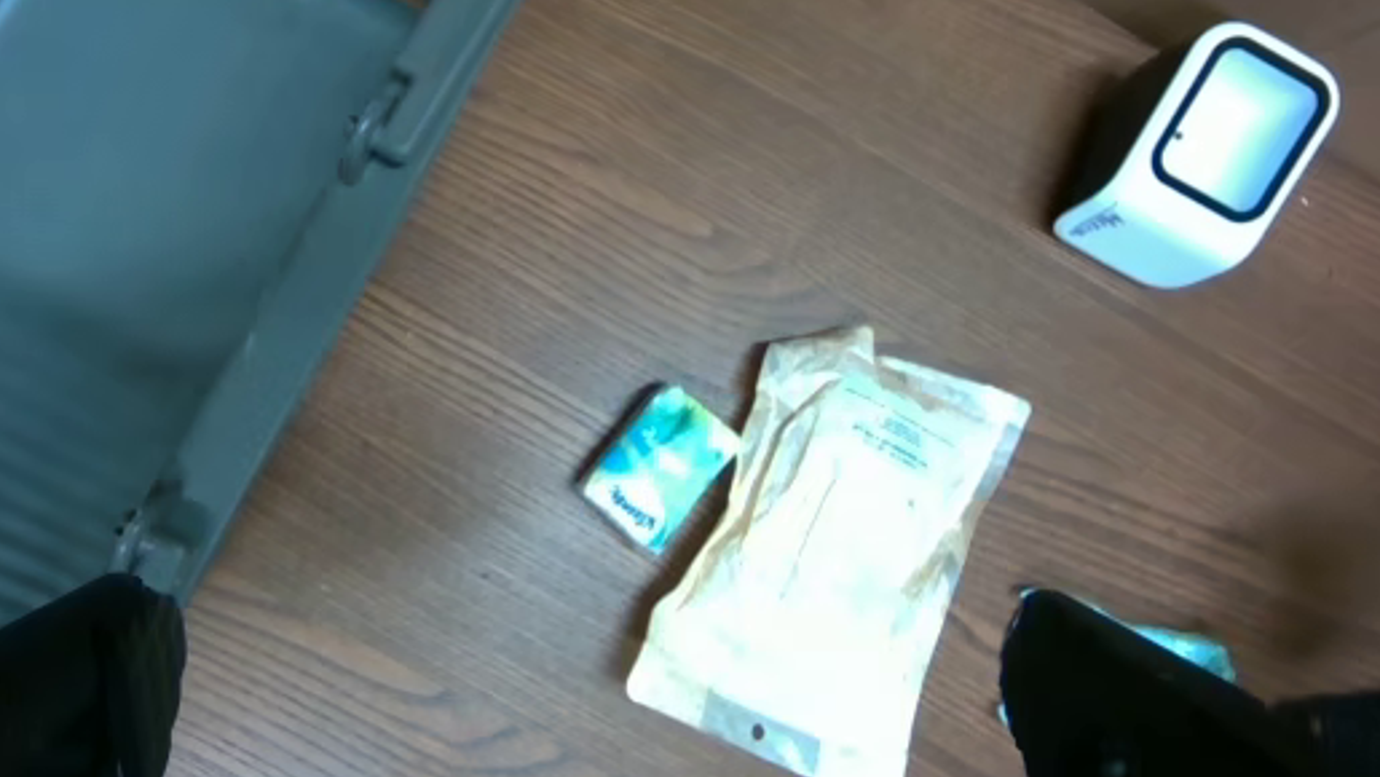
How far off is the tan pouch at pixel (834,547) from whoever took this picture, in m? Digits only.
0.439
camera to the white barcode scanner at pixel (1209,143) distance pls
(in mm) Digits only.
460
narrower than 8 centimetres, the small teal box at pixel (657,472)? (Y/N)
Y.
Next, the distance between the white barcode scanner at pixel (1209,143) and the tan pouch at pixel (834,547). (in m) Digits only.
0.296
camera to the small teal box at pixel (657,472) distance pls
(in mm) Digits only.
437
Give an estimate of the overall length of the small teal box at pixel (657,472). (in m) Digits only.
0.073
